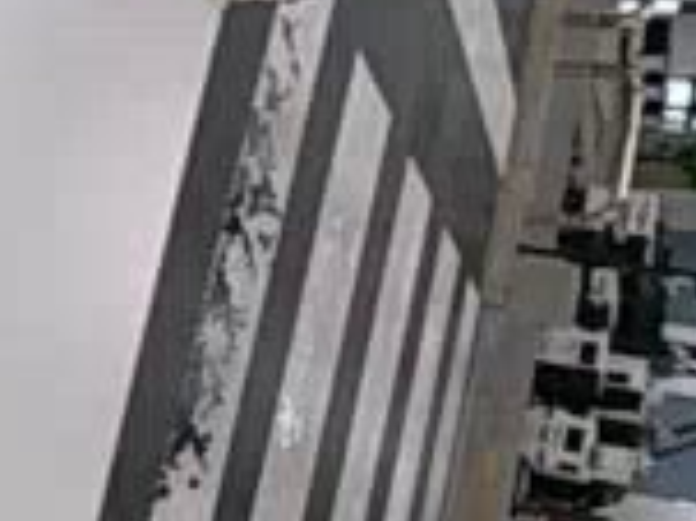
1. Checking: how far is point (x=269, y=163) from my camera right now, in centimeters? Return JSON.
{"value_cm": 289.8}
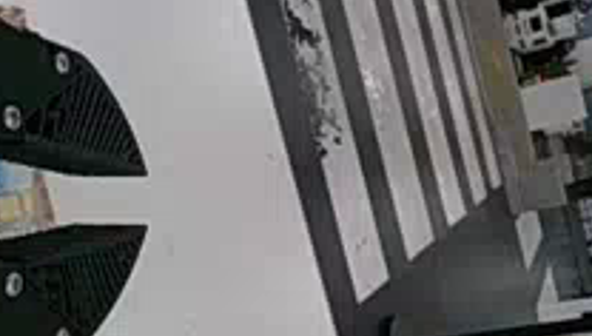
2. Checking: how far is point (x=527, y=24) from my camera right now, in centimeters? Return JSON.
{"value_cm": 853.7}
